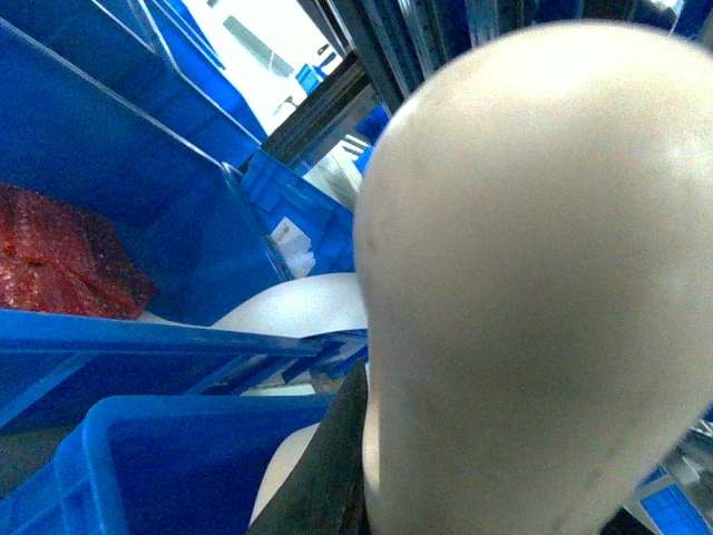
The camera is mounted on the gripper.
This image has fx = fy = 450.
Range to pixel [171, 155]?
61.2 centimeters
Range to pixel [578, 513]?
6.1 centimeters
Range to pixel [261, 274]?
64.8 centimeters
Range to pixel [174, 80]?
75.2 centimeters
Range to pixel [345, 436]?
7.4 centimeters
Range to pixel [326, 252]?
71.6 centimeters
